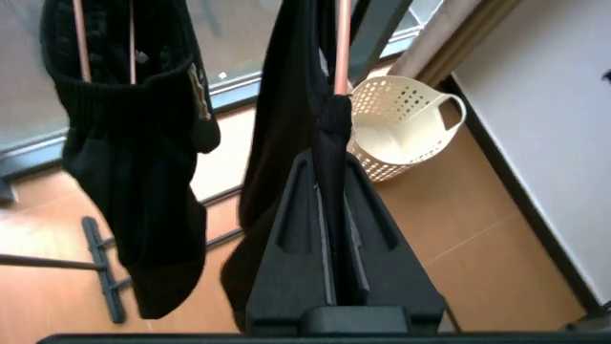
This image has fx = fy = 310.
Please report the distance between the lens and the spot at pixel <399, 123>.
4.7 feet
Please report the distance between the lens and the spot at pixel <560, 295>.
4.4 feet
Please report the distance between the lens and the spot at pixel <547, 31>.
3.7 feet
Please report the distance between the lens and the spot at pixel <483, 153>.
5.0 feet
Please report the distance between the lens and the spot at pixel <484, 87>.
4.7 feet
